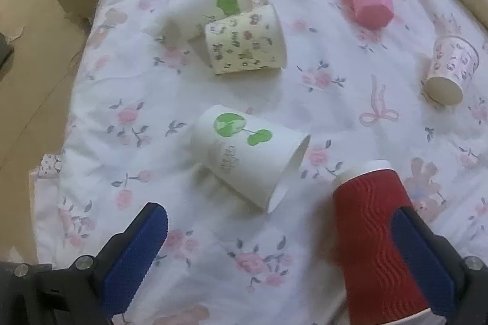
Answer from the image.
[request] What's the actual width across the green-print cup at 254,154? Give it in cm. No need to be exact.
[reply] Around 6 centimetres across.
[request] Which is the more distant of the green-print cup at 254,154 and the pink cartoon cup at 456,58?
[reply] The pink cartoon cup lies farther out.
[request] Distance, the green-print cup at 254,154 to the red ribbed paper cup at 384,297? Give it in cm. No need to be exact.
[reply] It's about 14 centimetres.
